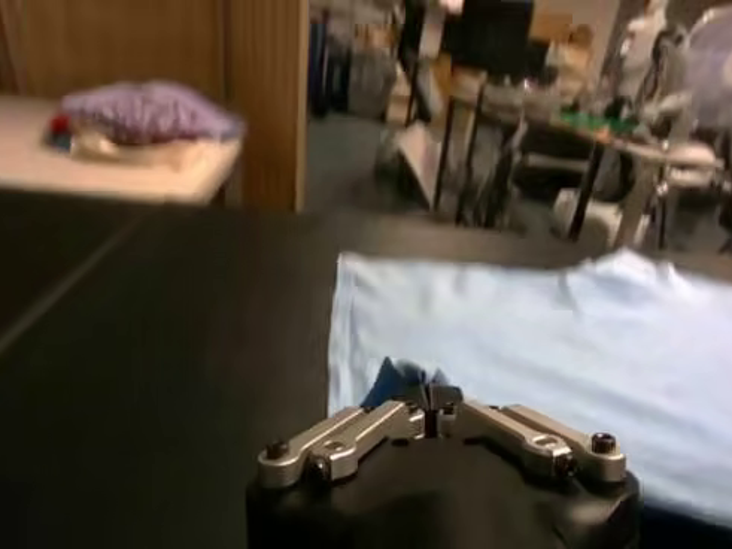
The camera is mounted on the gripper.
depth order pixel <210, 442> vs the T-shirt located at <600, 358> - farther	the T-shirt located at <600, 358>
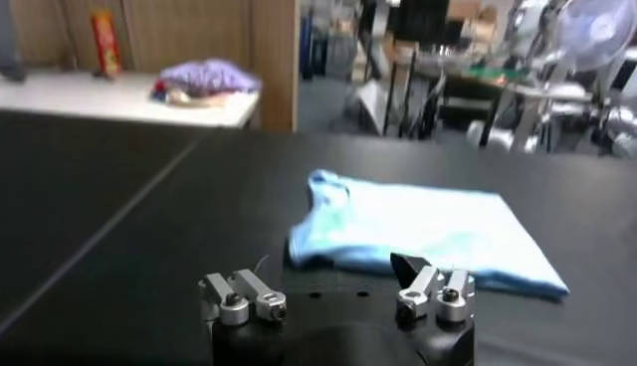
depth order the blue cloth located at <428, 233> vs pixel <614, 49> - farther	pixel <614, 49>
